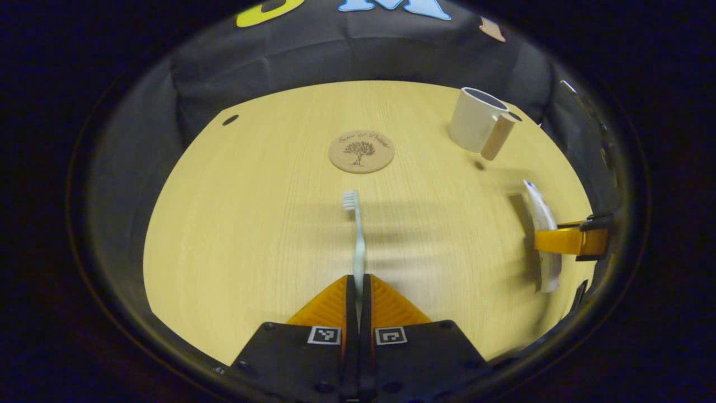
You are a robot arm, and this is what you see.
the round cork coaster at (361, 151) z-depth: 25.3 cm
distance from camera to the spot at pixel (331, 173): 23.7 cm
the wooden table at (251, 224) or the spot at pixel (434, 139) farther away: The spot at pixel (434, 139)
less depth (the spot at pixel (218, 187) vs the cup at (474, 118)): The cup at (474, 118)
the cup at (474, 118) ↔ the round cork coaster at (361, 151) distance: 19.4 cm
